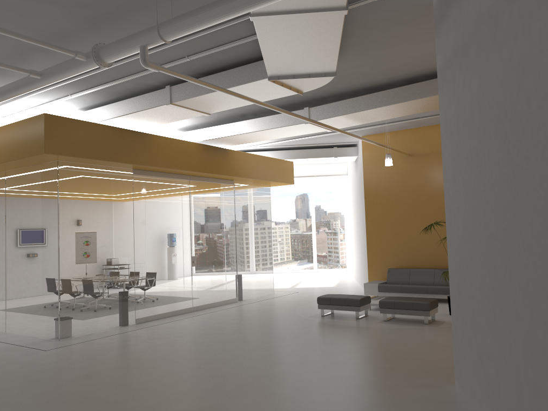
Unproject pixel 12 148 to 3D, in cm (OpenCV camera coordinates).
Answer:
(-475, -104, 870)

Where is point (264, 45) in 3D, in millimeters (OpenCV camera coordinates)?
(-120, -1968, 5894)

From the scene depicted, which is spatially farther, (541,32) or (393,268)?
(393,268)

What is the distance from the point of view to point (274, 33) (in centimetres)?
554

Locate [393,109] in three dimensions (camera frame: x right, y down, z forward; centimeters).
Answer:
(226, -181, 907)

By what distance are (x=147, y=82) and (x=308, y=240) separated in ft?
47.2

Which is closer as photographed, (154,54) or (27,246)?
(154,54)

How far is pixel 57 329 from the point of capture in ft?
28.4

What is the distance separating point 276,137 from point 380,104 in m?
3.07

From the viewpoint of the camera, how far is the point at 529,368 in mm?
3539

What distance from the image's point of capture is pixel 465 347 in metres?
5.03

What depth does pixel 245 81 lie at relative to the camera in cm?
736

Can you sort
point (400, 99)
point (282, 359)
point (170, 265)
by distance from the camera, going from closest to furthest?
point (282, 359) < point (400, 99) < point (170, 265)

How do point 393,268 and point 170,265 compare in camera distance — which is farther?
point 393,268

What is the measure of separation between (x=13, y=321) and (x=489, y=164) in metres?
9.25

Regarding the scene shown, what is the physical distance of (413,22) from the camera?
6315 mm

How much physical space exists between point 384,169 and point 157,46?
8.20 meters

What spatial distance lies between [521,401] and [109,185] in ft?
27.0

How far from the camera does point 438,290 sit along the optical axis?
11.4 metres

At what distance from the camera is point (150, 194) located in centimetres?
1061

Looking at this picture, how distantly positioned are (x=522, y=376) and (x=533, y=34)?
2511 mm

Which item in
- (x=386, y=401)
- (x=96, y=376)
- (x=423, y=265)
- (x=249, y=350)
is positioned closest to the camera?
(x=386, y=401)

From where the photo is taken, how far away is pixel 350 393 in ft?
17.4
